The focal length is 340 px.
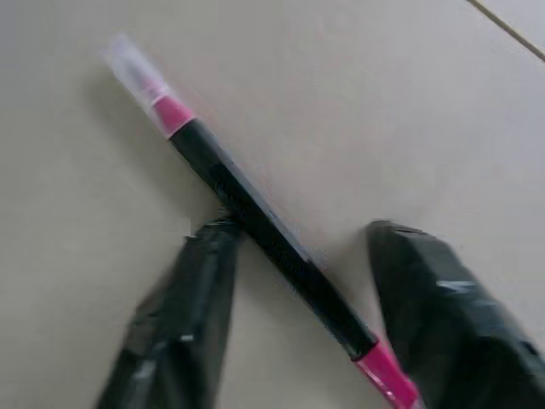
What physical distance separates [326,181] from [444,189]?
37mm

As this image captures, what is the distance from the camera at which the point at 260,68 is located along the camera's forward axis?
4.01 inches

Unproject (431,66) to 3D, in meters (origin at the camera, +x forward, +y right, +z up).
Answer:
(0.105, 0.052, 0.043)

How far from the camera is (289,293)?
0.325 ft

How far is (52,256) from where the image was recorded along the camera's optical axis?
0.320ft

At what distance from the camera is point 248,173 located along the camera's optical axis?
0.100m

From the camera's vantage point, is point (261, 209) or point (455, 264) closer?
point (455, 264)

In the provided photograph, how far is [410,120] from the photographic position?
0.104 meters

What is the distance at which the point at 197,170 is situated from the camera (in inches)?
3.57

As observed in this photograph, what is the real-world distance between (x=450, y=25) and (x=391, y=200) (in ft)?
0.198

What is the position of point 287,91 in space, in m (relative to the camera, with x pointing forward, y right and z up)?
(0.102, 0.006, 0.034)

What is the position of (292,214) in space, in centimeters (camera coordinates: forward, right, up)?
(10.0, 0.7, -0.3)

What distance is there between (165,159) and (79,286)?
4.5 cm

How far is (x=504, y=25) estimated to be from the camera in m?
0.108

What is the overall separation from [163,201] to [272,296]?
43mm

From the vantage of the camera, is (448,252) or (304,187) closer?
(448,252)

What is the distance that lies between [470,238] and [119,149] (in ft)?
0.357

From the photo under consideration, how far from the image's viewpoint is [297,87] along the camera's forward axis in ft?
0.336

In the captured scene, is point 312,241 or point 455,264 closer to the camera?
point 455,264

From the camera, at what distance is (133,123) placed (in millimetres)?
97

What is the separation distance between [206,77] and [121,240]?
54 millimetres
